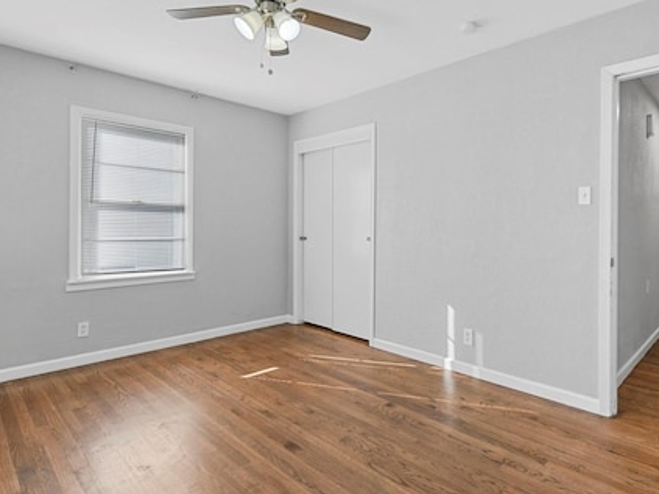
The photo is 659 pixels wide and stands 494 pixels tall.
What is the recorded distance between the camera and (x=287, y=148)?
5052mm

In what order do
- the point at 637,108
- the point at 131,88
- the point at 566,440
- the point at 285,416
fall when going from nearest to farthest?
the point at 566,440 < the point at 285,416 < the point at 637,108 < the point at 131,88

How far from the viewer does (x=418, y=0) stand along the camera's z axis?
235 cm

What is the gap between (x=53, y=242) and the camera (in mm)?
3677

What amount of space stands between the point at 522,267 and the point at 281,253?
2950mm

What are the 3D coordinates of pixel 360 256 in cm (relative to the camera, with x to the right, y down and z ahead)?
(35, 9, 431)

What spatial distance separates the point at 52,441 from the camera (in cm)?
251

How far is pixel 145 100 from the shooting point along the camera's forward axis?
4078mm

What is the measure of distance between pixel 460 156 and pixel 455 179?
19cm

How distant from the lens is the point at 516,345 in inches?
112

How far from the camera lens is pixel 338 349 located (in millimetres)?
3983

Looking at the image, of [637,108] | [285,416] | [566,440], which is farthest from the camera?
[637,108]

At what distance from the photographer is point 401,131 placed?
3669 mm

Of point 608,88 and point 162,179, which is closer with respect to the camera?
point 608,88

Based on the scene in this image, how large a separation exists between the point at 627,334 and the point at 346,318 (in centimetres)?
259

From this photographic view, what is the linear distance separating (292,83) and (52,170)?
204 centimetres

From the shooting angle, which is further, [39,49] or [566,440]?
[39,49]

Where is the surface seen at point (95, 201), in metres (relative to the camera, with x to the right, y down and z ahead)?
(-1.92, -0.39, 3.88)

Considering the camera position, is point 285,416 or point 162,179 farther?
point 162,179

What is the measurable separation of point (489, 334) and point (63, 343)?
11.0 feet

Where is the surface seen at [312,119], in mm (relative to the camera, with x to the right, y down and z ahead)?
(-156, -1423, 4701)

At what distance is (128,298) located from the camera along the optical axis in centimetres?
405

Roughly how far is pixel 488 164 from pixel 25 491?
312 centimetres
